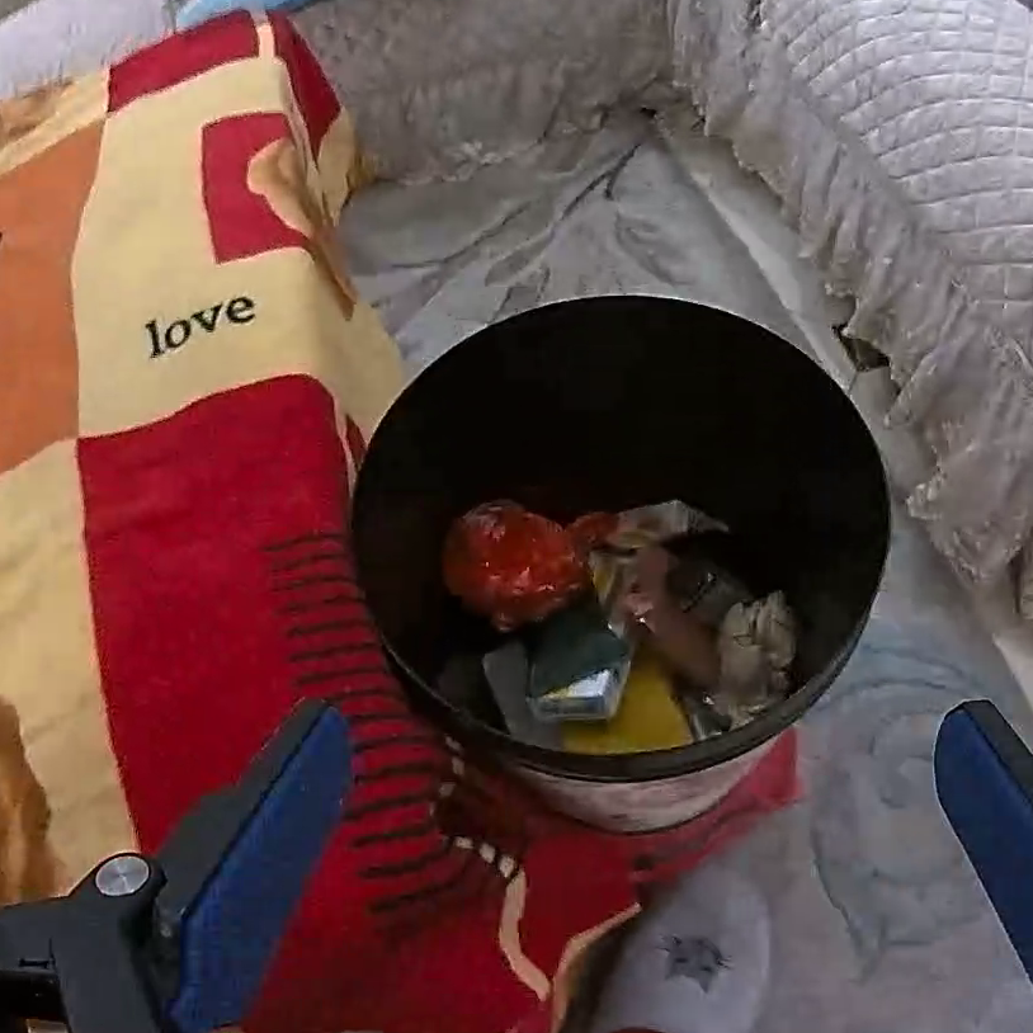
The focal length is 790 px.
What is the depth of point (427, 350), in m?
0.960
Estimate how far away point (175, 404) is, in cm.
28.7
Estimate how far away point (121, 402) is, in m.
0.286
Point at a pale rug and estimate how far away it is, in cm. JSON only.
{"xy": [895, 881], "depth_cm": 62.7}
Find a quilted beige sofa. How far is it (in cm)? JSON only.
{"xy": [946, 104], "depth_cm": 62.7}
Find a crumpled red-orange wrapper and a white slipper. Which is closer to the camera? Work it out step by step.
Crumpled red-orange wrapper: pixel (520, 555), depth ~ 37.5 cm
White slipper: pixel (692, 981), depth ~ 53.8 cm
Comparison: 37.5 < 53.8
Closer: crumpled red-orange wrapper
